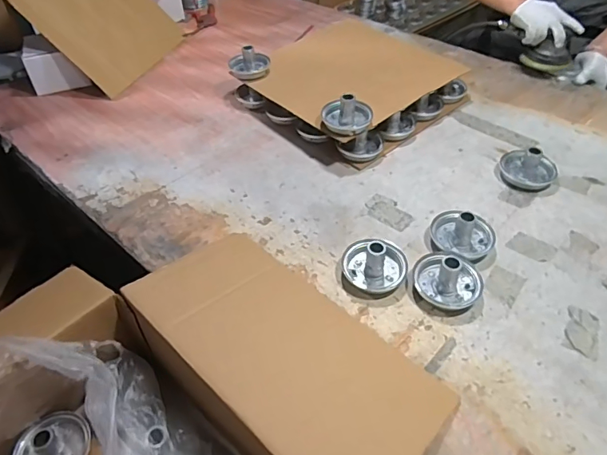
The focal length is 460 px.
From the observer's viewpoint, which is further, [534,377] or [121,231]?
[121,231]

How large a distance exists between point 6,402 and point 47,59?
83.9cm

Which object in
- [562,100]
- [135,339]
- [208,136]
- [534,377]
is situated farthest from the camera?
[562,100]

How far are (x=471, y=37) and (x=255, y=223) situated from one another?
102.3 cm

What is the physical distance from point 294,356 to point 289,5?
134.3 cm

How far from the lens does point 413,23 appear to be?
216.8 cm

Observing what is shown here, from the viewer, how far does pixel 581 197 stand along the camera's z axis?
815mm

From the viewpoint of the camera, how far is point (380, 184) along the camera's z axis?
0.841 m

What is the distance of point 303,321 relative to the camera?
24.97 inches

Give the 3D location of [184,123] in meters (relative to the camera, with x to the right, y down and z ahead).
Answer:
(-0.270, -0.237, 1.016)

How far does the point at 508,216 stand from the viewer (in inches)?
30.72

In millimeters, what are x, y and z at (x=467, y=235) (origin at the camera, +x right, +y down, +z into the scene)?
(250, 12, 706)

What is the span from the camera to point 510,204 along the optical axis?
0.800 meters

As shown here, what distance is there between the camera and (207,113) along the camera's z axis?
1.046m

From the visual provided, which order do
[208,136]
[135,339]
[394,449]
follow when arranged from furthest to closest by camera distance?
[208,136]
[135,339]
[394,449]

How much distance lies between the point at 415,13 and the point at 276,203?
1853 mm

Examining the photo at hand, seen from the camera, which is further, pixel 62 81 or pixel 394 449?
pixel 62 81

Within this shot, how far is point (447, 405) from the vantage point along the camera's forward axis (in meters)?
0.554

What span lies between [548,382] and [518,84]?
81.2cm

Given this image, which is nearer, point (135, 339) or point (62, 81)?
point (135, 339)

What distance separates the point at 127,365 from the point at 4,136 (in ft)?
2.243

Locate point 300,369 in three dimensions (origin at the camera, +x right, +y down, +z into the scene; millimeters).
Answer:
(-4, 177, 578)

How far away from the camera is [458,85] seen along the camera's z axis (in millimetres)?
1061
